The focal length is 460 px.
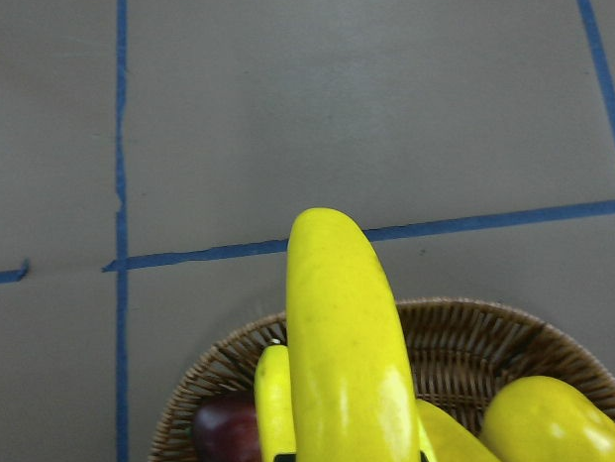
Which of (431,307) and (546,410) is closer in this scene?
(546,410)

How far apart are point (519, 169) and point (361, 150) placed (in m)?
0.12

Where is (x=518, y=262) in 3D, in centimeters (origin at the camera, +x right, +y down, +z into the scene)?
(15.6, 2.3, 33.8)

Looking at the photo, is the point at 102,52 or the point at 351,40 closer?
the point at 351,40

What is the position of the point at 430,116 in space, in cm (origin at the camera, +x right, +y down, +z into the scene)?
(9.9, -9.2, 36.9)

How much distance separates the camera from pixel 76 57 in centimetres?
42.5

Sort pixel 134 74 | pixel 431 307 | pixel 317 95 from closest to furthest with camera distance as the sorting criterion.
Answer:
pixel 431 307
pixel 317 95
pixel 134 74

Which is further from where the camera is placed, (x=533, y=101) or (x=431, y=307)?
(x=533, y=101)

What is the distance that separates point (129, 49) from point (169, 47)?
0.129 ft

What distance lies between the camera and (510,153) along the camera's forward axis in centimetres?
35.5

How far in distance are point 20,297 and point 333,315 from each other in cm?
35.9

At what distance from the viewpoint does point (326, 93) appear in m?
0.39

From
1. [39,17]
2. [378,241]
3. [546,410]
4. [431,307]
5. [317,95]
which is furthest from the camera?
[39,17]

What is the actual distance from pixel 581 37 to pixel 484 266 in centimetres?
20.3

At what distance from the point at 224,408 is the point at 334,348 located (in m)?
0.20

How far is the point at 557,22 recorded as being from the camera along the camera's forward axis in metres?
0.37

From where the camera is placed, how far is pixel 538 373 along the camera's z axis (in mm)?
303

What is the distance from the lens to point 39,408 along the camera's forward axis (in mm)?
364

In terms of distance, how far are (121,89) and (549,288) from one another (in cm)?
39.0

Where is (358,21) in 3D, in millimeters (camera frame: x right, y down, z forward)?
(44, -181, 395)

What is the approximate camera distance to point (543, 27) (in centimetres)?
37.1

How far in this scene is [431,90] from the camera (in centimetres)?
37.3

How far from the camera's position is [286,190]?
0.37 m
